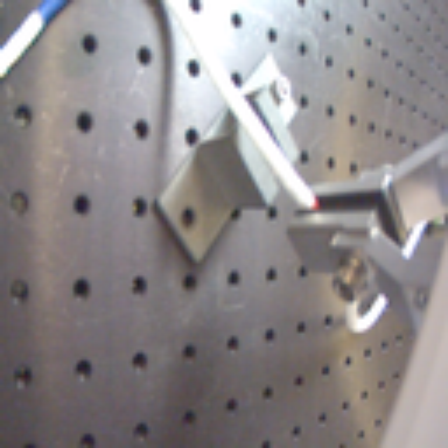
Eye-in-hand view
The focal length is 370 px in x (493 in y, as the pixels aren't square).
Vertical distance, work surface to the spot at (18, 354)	0.0 cm
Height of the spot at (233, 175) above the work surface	1.7 cm
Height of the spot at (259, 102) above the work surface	2.8 cm
